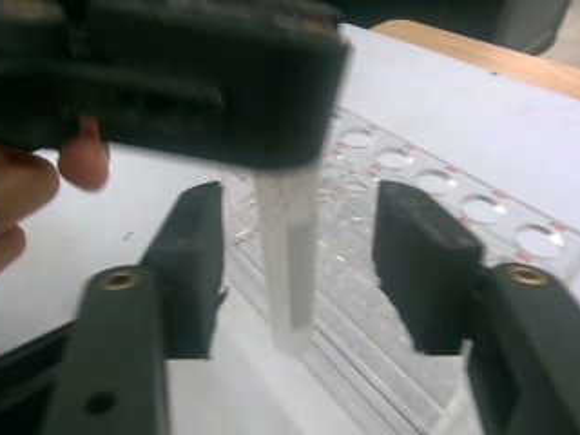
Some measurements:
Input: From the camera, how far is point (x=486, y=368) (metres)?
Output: 0.09 metres
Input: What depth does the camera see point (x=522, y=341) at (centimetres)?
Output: 7 centimetres
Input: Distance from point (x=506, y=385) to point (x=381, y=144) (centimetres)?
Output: 14 centimetres
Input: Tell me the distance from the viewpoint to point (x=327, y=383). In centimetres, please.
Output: 19 centimetres
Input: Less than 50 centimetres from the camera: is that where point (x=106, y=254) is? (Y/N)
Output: Y
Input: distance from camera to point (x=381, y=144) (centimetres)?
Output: 20 centimetres
